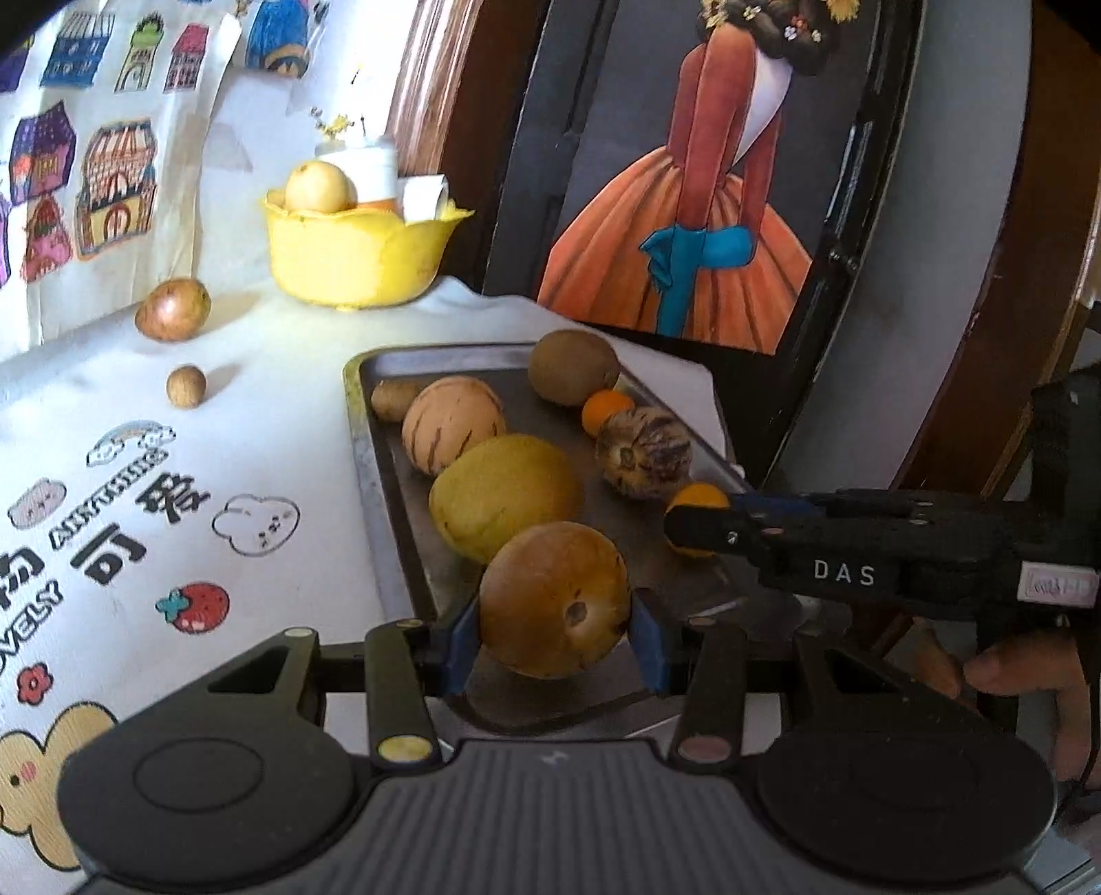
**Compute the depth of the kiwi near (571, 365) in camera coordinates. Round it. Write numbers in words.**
Thirty-two centimetres.

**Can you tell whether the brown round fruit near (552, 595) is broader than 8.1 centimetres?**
No.

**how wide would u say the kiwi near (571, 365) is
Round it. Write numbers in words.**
Six centimetres.

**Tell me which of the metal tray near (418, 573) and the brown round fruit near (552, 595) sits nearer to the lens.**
The brown round fruit.

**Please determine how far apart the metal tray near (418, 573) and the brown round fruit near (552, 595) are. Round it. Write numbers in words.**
Eight centimetres.

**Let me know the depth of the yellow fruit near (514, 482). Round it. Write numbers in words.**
Nineteen centimetres.

